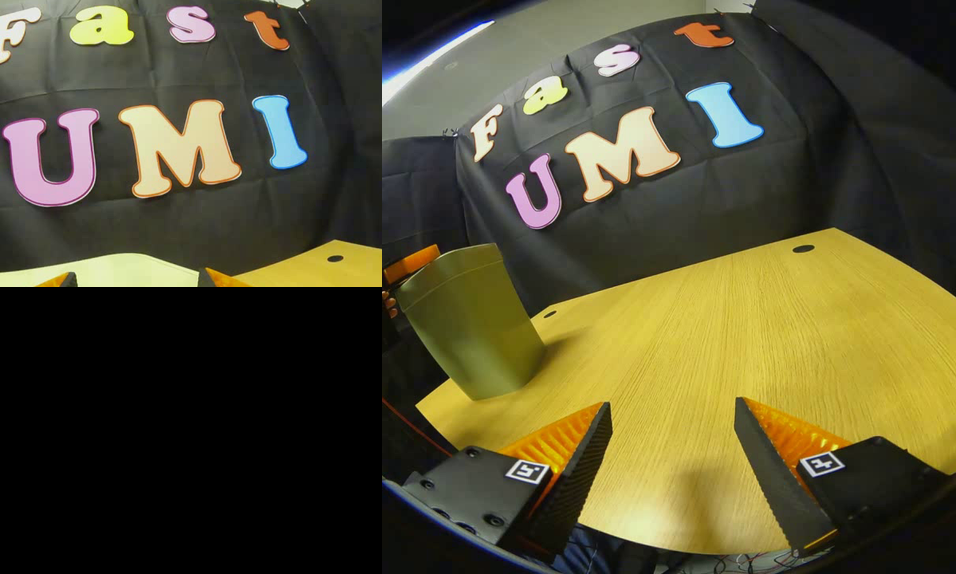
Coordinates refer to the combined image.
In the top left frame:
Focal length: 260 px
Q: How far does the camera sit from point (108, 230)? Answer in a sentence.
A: Point (108, 230) appears at a camera distance of 60.4 cm.
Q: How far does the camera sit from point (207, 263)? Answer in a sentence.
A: Point (207, 263) appears at a camera distance of 66.1 cm.
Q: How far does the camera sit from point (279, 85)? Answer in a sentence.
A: Point (279, 85) appears at a camera distance of 90.0 cm.
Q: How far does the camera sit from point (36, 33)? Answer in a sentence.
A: Point (36, 33) appears at a camera distance of 68.7 cm.
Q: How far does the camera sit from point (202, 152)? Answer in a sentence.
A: Point (202, 152) appears at a camera distance of 73.9 cm.
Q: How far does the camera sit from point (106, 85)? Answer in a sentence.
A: Point (106, 85) appears at a camera distance of 71.2 cm.
